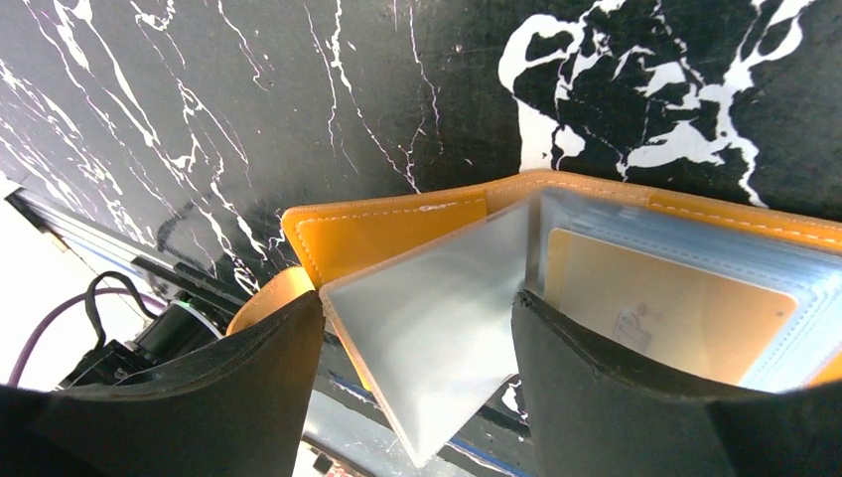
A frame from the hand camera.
The Euclidean distance from the gripper fingertips to the gold-tan credit card at (666, 309) is 7.6 cm.
